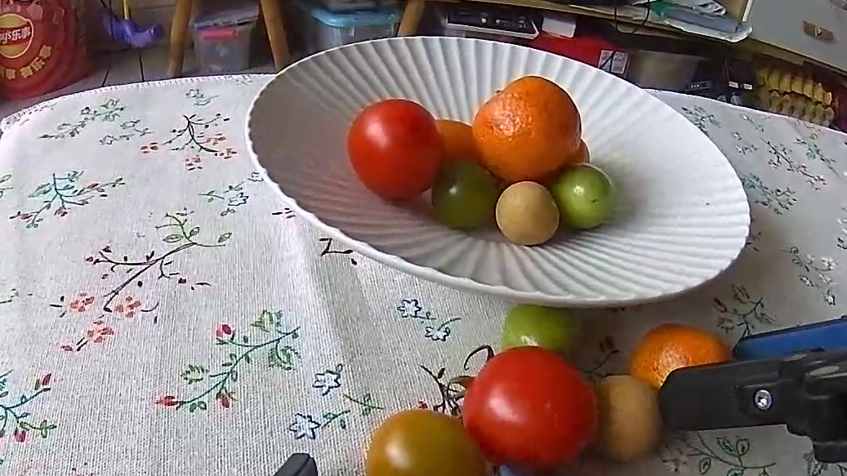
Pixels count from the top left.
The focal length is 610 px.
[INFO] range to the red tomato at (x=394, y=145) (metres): 0.206
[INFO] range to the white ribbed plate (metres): 0.217
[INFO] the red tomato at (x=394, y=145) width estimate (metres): 0.033
